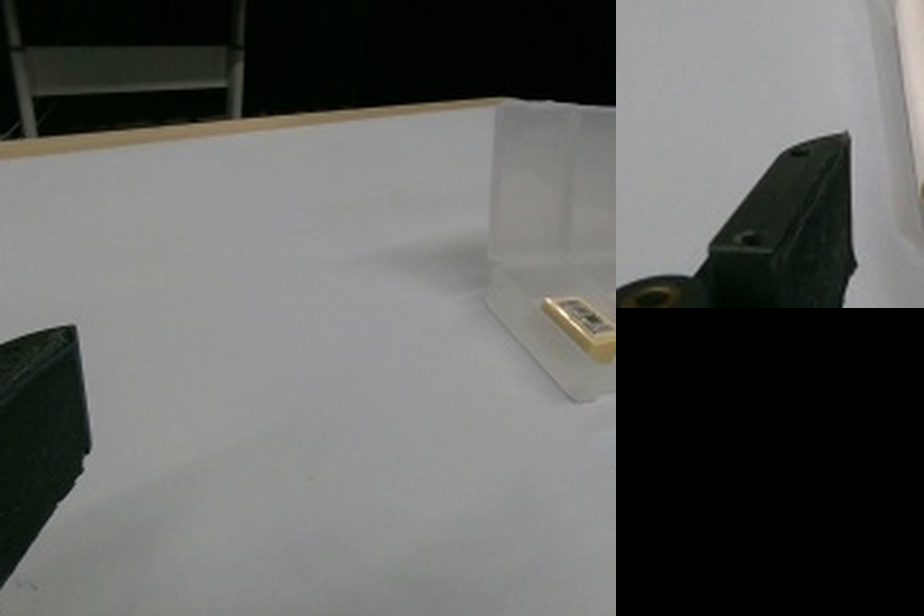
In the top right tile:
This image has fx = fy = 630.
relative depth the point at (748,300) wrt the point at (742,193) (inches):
-4
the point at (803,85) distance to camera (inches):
7
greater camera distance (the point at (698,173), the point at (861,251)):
point at (698,173)
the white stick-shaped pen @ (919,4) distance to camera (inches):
7
